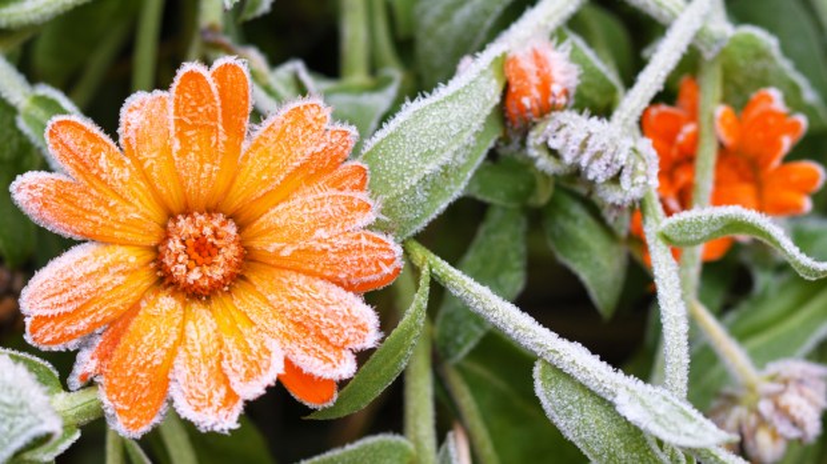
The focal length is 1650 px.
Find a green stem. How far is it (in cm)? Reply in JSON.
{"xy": [702, 167], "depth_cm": 25.2}
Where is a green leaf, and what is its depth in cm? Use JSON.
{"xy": [435, 146], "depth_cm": 22.5}
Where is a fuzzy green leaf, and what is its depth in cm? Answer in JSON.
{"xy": [490, 271], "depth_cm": 25.3}
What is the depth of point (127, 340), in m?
0.208
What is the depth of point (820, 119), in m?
0.281
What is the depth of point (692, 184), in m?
0.254
